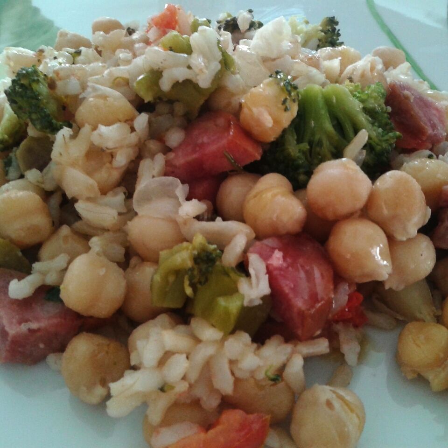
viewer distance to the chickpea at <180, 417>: 4.9 in
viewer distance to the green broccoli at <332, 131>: 5.8 in
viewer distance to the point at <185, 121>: 5.8 in
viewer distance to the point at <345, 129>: 5.9 in
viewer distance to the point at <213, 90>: 5.7 in
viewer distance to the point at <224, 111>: 5.8 in
